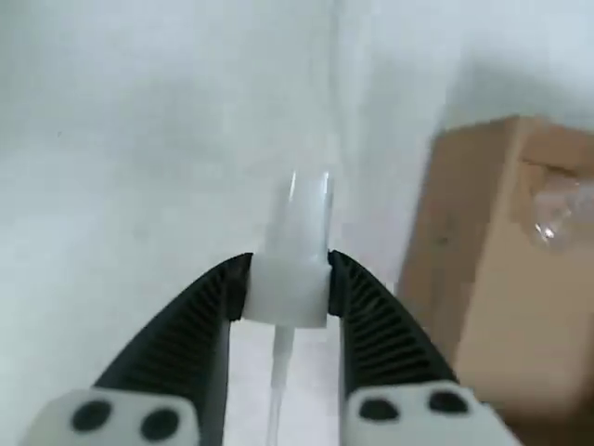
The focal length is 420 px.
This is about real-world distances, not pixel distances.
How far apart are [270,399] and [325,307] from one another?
0.256ft

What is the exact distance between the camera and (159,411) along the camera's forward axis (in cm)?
7.6

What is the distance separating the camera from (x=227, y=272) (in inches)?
4.88

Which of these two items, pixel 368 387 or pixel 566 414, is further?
pixel 566 414

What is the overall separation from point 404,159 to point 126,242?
12.3 cm

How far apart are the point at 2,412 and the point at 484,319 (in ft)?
0.690

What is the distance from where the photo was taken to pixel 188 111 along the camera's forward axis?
167 mm

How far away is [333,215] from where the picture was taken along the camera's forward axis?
0.600ft

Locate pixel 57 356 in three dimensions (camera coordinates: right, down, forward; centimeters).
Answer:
(-9.8, 5.2, 16.5)

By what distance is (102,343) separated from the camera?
168mm

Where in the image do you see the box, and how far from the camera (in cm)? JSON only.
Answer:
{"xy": [500, 280], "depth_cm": 20.2}

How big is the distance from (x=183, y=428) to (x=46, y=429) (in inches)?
0.88

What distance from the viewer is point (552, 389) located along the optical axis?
0.695ft

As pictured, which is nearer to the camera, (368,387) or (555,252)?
(368,387)

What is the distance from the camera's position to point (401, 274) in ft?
0.630

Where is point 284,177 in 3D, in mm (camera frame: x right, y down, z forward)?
(-9, -19, 177)

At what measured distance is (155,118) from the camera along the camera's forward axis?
6.46 inches
